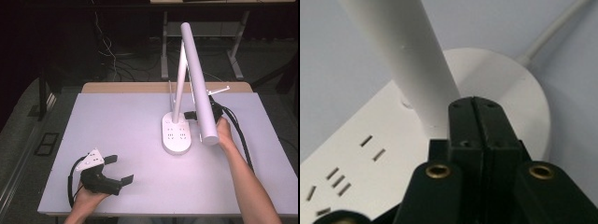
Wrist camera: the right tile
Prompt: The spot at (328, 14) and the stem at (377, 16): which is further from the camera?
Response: The spot at (328, 14).

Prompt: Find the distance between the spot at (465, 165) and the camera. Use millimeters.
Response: 74 mm.

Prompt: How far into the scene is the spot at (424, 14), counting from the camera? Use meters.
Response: 0.097 m.

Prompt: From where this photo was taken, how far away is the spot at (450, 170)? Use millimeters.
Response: 69 mm.

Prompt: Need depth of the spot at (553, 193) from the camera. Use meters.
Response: 0.063 m.

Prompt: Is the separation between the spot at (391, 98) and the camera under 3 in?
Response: No.

